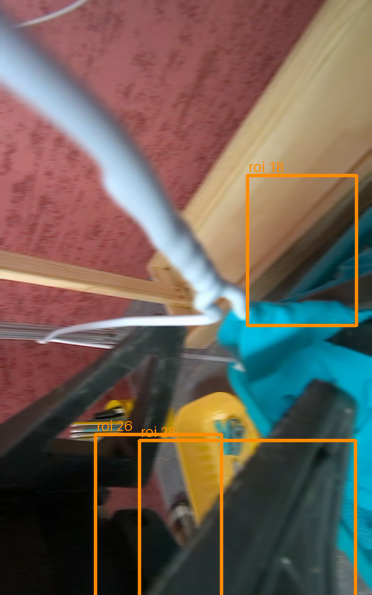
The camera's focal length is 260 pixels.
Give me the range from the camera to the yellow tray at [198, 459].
approx. 43.2 cm
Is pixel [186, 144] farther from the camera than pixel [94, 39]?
yes
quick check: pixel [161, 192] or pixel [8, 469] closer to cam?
pixel [161, 192]
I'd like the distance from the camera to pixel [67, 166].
approx. 46.3 cm
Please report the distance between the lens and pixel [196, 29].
approx. 40.8 cm
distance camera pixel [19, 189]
approx. 45.9 cm
